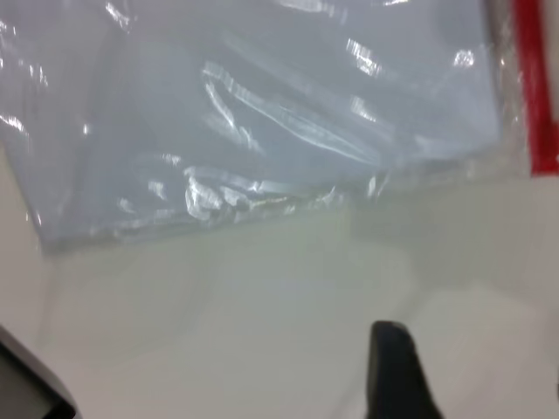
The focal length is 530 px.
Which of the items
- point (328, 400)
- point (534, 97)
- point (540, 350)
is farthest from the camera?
point (328, 400)

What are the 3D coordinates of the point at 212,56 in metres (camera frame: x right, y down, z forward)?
(-0.026, -0.066, 0.222)

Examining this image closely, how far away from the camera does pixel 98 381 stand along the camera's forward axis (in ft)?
0.973

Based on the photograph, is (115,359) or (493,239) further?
(115,359)

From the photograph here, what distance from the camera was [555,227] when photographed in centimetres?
21.2

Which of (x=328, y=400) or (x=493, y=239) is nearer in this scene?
(x=493, y=239)

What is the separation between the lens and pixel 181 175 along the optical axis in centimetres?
24.4

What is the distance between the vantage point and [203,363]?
0.903 feet

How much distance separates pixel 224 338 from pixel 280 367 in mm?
31

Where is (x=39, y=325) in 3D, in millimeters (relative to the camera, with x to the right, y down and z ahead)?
(-129, 61, 294)

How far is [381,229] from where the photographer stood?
9.03 inches

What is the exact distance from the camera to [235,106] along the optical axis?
227 mm

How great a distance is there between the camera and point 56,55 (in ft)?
0.788

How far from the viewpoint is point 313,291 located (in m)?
0.247

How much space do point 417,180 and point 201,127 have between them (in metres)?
0.095

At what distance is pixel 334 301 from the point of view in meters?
0.246

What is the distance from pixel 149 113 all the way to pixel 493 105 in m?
0.143

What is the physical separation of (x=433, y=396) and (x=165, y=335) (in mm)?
135

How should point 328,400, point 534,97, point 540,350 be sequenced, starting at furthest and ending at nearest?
point 328,400, point 540,350, point 534,97

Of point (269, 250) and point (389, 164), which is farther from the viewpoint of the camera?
point (269, 250)

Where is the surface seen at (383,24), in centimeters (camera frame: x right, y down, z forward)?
(4.1, -7.2, 20.2)

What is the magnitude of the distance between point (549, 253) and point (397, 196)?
6.4 cm
